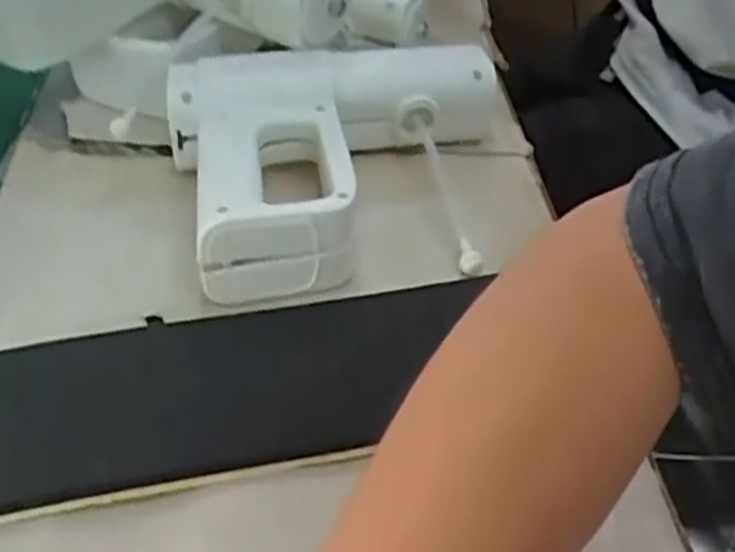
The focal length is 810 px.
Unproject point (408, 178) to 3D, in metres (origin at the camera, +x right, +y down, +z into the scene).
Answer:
(0.026, -0.061, 0.512)

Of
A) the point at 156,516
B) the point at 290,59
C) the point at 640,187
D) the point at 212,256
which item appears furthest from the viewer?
the point at 290,59

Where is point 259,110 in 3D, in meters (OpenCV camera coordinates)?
(-0.064, -0.098, 0.480)

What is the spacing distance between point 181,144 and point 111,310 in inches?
4.87

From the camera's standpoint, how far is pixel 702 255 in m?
0.256

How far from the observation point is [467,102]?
527 millimetres

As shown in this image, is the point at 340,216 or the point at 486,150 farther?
the point at 486,150

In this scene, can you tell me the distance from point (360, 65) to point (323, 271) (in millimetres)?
150

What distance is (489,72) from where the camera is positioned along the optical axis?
52.4 cm

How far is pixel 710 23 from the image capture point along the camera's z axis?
0.729 m

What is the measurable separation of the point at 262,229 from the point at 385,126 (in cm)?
14.7

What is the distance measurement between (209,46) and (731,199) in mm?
384

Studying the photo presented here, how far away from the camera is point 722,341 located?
0.832 feet

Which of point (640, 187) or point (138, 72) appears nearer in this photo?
point (640, 187)

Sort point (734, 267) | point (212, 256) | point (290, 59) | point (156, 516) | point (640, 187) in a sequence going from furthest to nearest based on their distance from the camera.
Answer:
point (290, 59), point (212, 256), point (156, 516), point (640, 187), point (734, 267)

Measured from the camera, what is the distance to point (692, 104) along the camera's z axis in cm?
78.5

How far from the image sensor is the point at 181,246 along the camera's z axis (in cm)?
44.8

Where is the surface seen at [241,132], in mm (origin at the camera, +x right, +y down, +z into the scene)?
(-74, -84, 478)

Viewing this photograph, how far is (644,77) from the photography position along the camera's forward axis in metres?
0.795

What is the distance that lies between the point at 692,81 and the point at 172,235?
1.833ft

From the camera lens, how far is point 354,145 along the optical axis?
535 mm

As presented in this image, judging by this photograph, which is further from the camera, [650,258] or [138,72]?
[138,72]

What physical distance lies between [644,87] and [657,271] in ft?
1.957
